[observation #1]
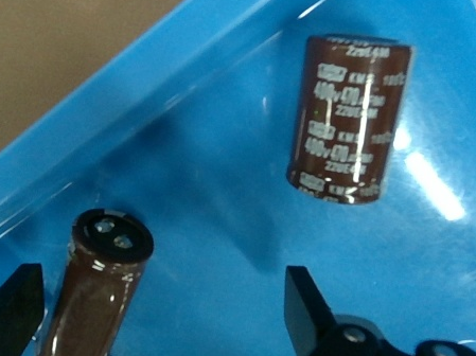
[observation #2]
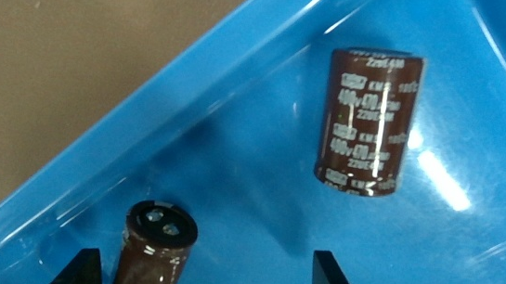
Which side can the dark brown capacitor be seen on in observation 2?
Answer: Right.
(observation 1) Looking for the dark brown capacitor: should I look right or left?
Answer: Right.
